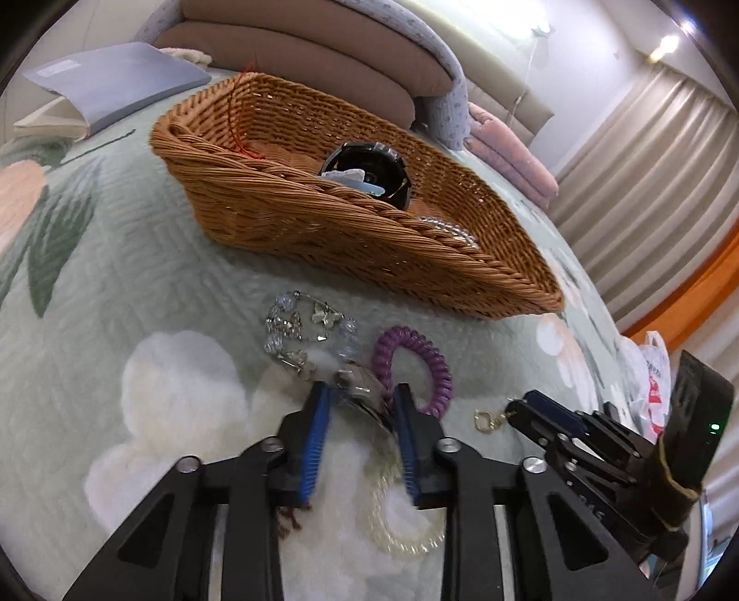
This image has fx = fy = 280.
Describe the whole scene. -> A gripper with black jaws reaches over a pale green floral bedspread, where a silver charm bracelet, a purple coiled band and a clear coiled band lie. Behind them is a brown wicker basket with a round black object inside. Folded bedding, a grey-blue folder or book and beige curtains are in the background.
Please give distance of the surface at (315, 317) from the point seen at (364, 388). Measure in cm. Roughly is fine. -> 5
Between the surface at (319, 403) and the surface at (315, 317), which is at greater depth? -> surface at (315, 317)
the point seen at (364, 388) or the surface at (166, 504) nearer to camera -> surface at (166, 504)
Quick check: how far is the surface at (250, 472) from the surface at (469, 264)? Measure in cm. Roughly is fine. -> 12
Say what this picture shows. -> A black gripper is held over small accessories on a floral bedspread, with a wicker basket just behind them.
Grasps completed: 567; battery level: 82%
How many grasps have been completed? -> 567 grasps have been completed.
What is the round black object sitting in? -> A brown wicker basket
